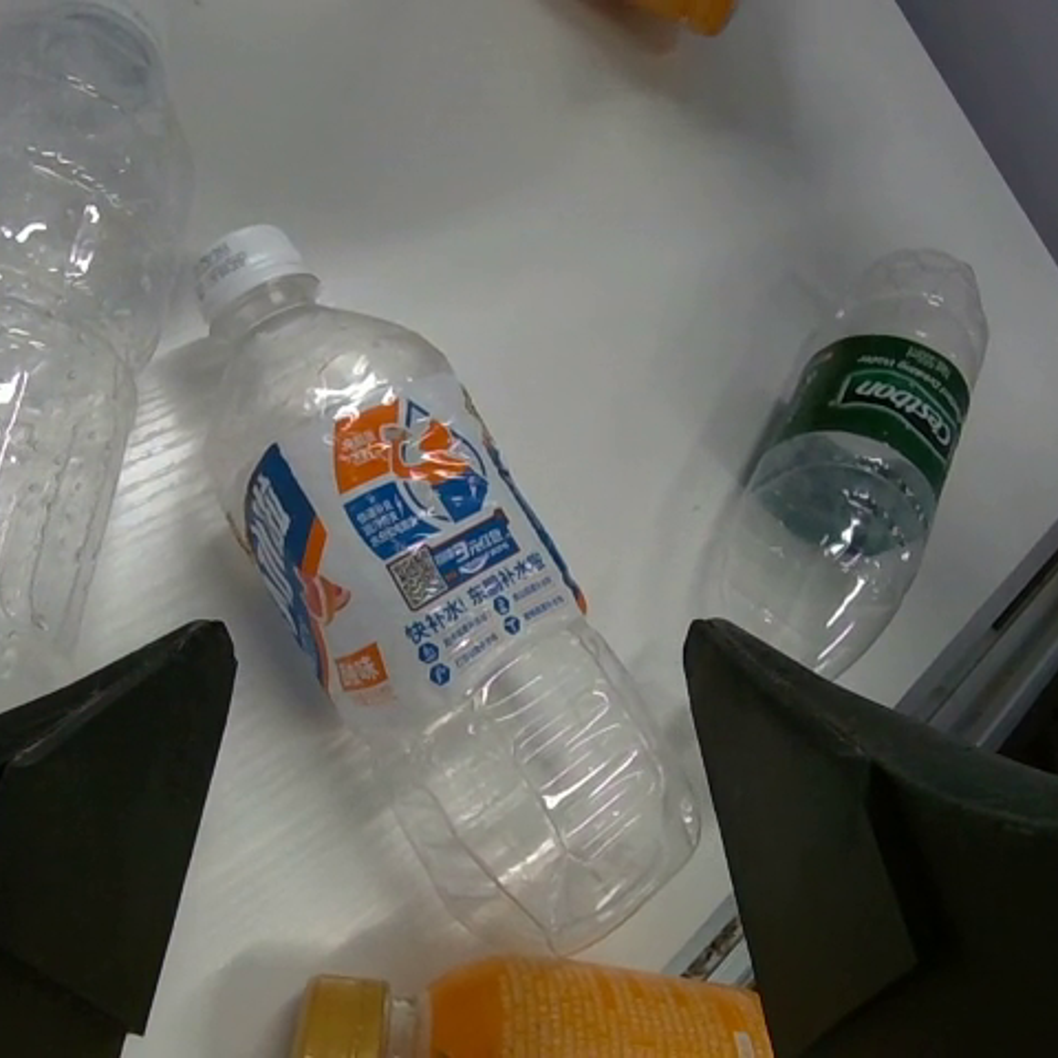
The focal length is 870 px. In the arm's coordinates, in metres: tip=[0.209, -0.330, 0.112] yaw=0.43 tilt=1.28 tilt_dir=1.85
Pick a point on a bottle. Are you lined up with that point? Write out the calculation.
Bottle: pixel (422, 585)
Going straight down, the gripper lands at: (348, 693)
Offset right in the image: about 0.009 m
Offset up in the image: about 0.022 m
Image right, in the arm's axes = (cos(yaw), sin(yaw)) = (cos(0.43), sin(0.43)) = (0.909, 0.417)
Image up, in the arm's axes = (-sin(yaw), cos(yaw)) = (-0.417, 0.909)
Move = offset right * image right + offset up * image up = 0.009 * (0.909, 0.417) + 0.022 * (-0.417, 0.909) = (-0.001, 0.024) m
New position = tip + move = (0.209, -0.330) + (-0.001, 0.024) = (0.208, -0.306) m
Length of the move = sqrt((-0.001)^2 + 0.024^2) = 0.024 m
Lined up (within 0.02 m)? 0.024 >= 0.02, so no
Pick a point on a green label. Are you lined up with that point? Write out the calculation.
Green label: pixel (876, 386)
Going straight down, the gripper lands at: (348, 693)
Offset right in the image: about 0.180 m
Offset up in the image: about 0.120 m
Image right, in the arm's axes = (cos(yaw), sin(yaw)) = (cos(0.43), sin(0.43)) = (0.909, 0.417)
Image up, in the arm's axes = (-sin(yaw), cos(yaw)) = (-0.417, 0.909)
Move = offset right * image right + offset up * image up = 0.180 * (0.909, 0.417) + 0.120 * (-0.417, 0.909) = (0.114, 0.184) m
New position = tip + move = (0.209, -0.330) + (0.114, 0.184) = (0.323, -0.146) m
Length of the move = sqrt(0.114^2 + 0.184^2) = 0.216 m
Lined up (within 0.02 m)? 0.216 >= 0.02, so no
